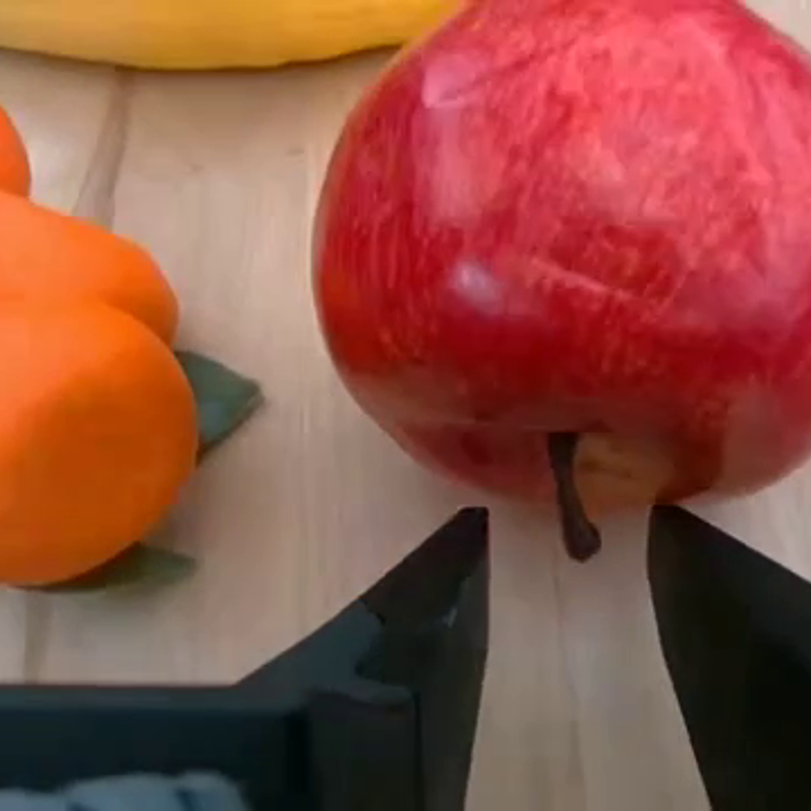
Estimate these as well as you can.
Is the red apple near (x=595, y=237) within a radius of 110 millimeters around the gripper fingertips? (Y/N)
Y
